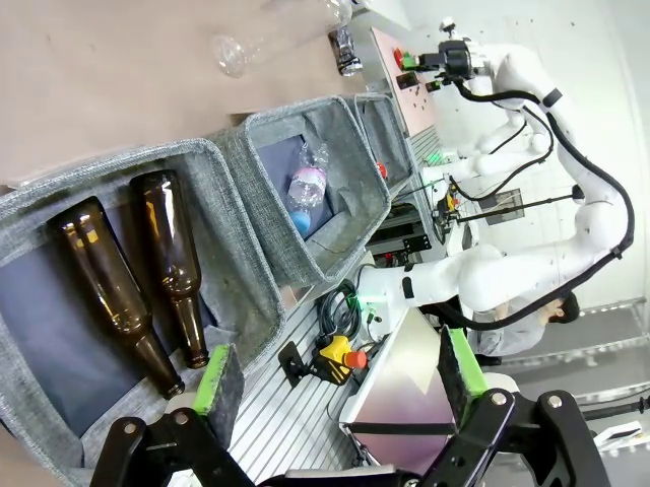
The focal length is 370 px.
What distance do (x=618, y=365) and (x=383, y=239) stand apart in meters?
2.502

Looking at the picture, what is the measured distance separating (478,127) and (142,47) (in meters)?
3.125

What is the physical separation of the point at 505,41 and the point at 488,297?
290.0cm

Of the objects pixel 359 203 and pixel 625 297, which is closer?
pixel 359 203

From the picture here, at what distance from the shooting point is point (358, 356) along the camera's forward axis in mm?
775

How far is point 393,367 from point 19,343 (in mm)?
944

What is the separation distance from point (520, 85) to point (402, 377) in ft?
2.739

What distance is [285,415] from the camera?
0.672m

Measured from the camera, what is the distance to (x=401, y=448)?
2.518 feet

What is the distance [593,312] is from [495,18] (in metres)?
3.061

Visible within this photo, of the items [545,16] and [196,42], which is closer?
[196,42]

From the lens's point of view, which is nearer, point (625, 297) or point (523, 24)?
point (523, 24)

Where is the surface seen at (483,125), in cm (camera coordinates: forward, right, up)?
(290.1, 138.3, 108.4)

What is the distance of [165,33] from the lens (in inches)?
15.39

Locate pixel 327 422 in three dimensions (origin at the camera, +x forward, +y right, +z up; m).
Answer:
(0.780, 0.003, -0.398)

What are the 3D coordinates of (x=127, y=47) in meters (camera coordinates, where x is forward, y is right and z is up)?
(0.340, -0.232, 0.236)

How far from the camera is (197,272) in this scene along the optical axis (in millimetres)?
335

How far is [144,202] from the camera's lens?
0.303m

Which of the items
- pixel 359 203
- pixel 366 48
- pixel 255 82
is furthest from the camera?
pixel 366 48

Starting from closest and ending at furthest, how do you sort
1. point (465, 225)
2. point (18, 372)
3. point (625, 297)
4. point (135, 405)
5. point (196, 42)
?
point (18, 372) → point (135, 405) → point (196, 42) → point (465, 225) → point (625, 297)

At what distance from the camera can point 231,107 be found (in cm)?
49.1

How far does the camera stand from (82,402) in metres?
0.249

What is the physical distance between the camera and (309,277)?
43.3cm
